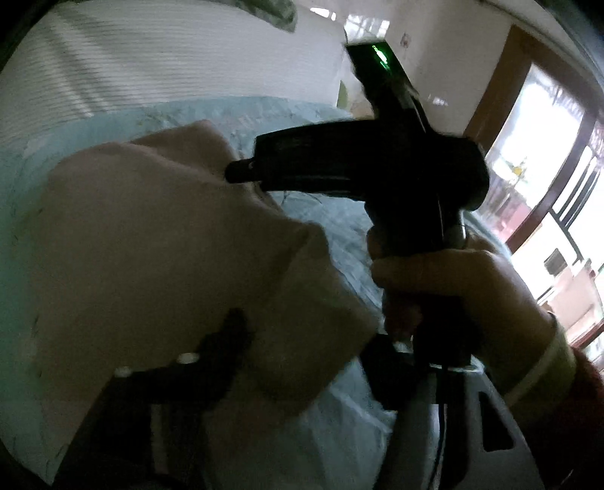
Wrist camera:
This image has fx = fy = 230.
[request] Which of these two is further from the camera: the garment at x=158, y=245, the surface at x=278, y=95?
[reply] It would be the surface at x=278, y=95.
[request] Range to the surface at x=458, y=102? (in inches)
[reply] The camera is 44.1 in from the surface at x=458, y=102.
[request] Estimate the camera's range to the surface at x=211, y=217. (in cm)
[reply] The camera is 17.5 cm from the surface at x=211, y=217.
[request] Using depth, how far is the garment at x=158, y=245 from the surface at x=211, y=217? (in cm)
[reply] Roughly 4.8 cm in a straight line.
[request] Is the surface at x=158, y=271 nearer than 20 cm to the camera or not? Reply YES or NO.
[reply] YES
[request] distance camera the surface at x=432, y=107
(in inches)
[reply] The camera is 48.0 in from the surface at x=432, y=107.
